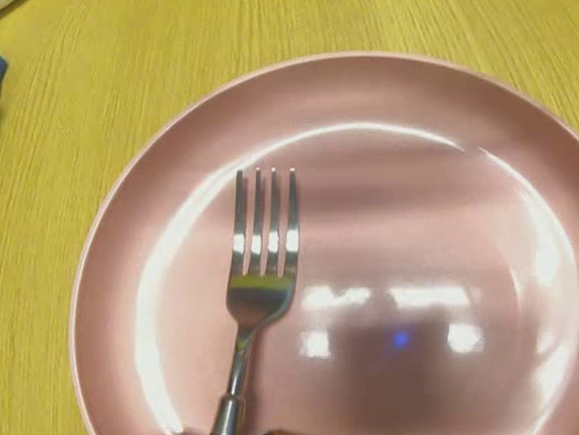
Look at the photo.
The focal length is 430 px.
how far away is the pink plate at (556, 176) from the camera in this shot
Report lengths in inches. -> I'd estimate 5.4 in.
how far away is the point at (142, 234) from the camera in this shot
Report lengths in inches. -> I'd estimate 6.0 in.
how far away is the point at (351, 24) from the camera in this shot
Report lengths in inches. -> I'd estimate 7.8 in.
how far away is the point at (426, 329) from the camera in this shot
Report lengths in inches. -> I'd estimate 5.5 in.
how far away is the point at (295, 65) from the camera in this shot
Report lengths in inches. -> I'd estimate 5.9 in.
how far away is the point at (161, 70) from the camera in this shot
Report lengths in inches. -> I'd estimate 8.0 in.
